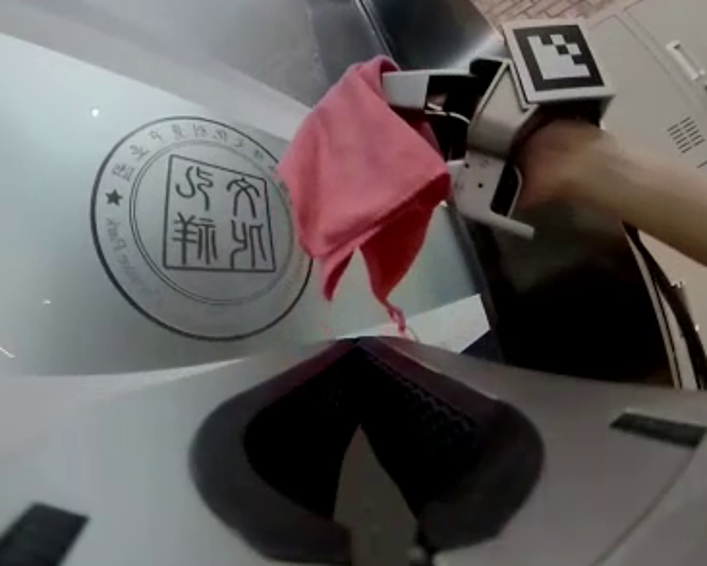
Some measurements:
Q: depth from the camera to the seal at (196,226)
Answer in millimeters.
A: 126 millimeters
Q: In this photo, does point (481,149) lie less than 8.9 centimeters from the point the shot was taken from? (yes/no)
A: no
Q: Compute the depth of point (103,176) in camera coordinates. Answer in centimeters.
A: 9.3 centimeters
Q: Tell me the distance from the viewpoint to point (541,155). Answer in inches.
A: 6.5 inches
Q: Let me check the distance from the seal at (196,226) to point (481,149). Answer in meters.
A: 0.177 meters
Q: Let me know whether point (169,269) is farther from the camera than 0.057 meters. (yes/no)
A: yes
